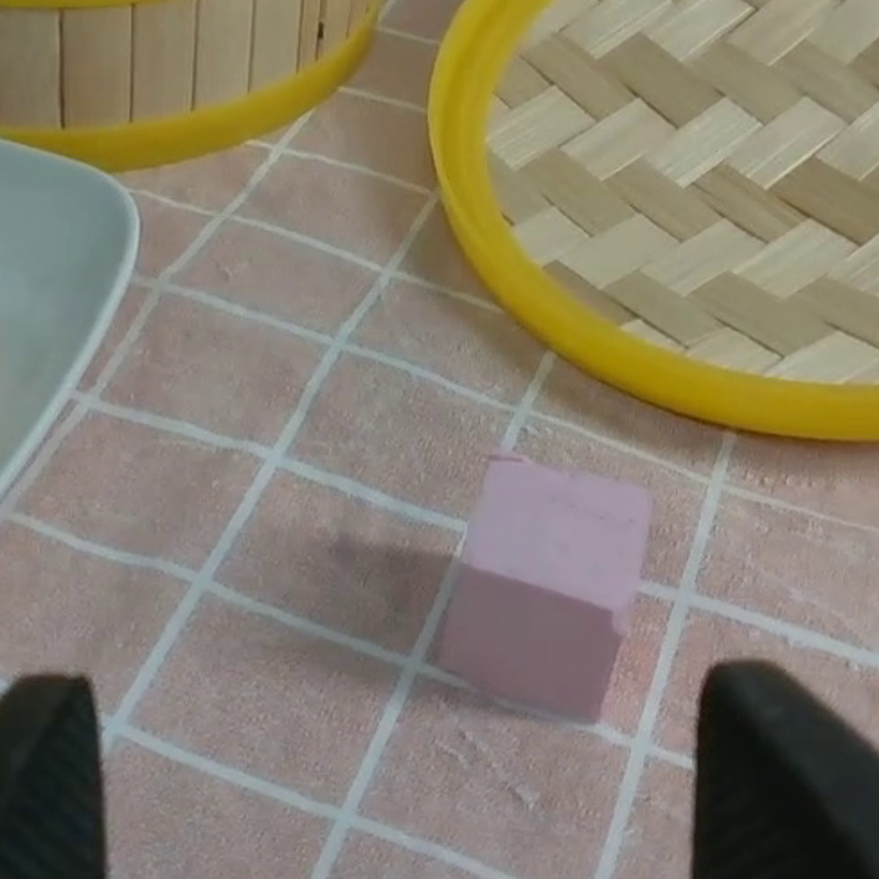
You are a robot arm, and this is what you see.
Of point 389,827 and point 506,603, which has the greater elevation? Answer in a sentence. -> Of point 389,827 and point 506,603, point 506,603 is higher.
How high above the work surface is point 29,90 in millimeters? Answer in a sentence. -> Point 29,90 is 28 millimeters above the work surface.
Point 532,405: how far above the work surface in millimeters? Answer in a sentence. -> Relative to the work surface, the height of point 532,405 is 0 millimeters.
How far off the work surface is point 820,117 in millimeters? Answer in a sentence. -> Relative to the work surface, the height of point 820,117 is 24 millimeters.
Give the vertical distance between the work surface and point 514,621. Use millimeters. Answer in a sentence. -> Relative to the work surface, the height of point 514,621 is 24 millimeters.
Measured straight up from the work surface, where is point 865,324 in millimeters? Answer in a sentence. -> Relative to the work surface, the height of point 865,324 is 15 millimeters.
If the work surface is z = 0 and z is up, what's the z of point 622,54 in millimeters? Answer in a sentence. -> Measured up from the work surface, point 622,54 is at 21 millimeters.
